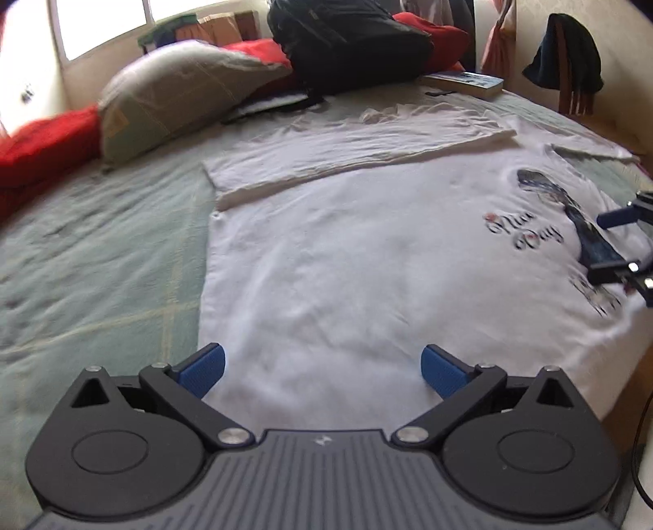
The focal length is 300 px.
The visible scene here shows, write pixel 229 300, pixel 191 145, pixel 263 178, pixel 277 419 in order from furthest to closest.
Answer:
1. pixel 191 145
2. pixel 263 178
3. pixel 229 300
4. pixel 277 419

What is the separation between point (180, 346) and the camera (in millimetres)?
172

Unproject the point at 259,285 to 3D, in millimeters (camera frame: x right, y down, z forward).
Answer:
(-42, 7, 201)

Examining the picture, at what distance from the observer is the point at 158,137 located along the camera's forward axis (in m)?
0.509

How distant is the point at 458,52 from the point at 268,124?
2.759 feet

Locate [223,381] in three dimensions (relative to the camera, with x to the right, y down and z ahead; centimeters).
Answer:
(-5.4, 5.7, 15.1)

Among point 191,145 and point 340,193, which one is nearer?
point 340,193

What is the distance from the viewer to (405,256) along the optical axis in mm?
207

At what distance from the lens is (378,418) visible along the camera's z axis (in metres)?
0.132

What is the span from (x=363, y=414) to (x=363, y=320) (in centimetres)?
5.6

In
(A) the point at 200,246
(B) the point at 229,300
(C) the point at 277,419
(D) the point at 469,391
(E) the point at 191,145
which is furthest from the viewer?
(E) the point at 191,145

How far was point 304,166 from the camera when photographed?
12.31 inches

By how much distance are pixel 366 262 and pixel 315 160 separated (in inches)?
6.77

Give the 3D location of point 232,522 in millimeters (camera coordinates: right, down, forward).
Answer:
(-15, 40, 35)

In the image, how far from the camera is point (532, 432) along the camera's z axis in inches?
1.99

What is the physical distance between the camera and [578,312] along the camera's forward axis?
157 millimetres

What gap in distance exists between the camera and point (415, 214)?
0.790ft

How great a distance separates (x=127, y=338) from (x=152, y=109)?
54.6 centimetres

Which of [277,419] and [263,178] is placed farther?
[263,178]

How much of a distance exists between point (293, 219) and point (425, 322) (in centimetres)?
13.9

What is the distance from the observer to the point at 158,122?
500 mm

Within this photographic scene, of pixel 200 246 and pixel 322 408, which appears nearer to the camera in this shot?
pixel 322 408

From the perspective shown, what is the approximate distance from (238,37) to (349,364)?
1.906m
